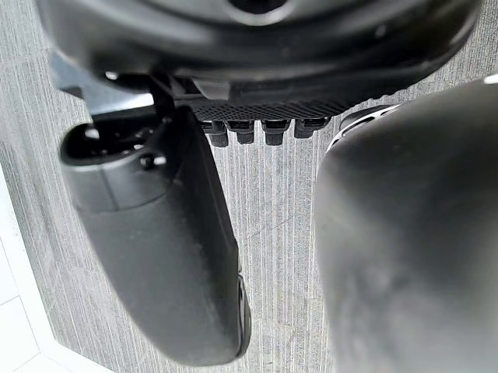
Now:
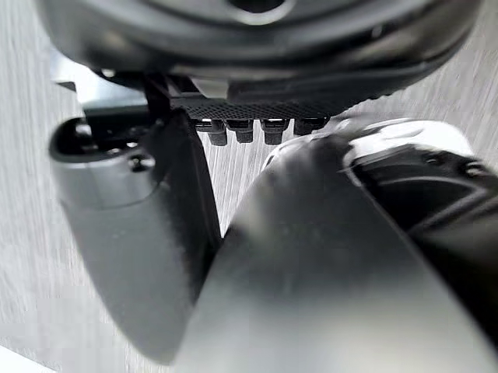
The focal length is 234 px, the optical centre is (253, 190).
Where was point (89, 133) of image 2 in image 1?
on the gripper
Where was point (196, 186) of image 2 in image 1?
on the gripper
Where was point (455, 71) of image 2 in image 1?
[475, 60]
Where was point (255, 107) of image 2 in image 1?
on the gripper
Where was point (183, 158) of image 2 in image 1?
on the gripper
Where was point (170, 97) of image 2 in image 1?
on the gripper
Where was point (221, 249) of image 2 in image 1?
on the gripper
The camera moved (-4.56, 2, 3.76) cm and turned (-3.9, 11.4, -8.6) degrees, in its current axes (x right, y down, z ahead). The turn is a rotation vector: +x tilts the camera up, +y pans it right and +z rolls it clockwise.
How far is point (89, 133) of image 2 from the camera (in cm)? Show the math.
Same point in image 1: it moves with the camera, so can't triangulate
Estimated depth ≈ 5.3 cm
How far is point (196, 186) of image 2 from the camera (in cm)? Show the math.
Same point in image 1: it moves with the camera, so can't triangulate
Estimated depth ≈ 5.9 cm
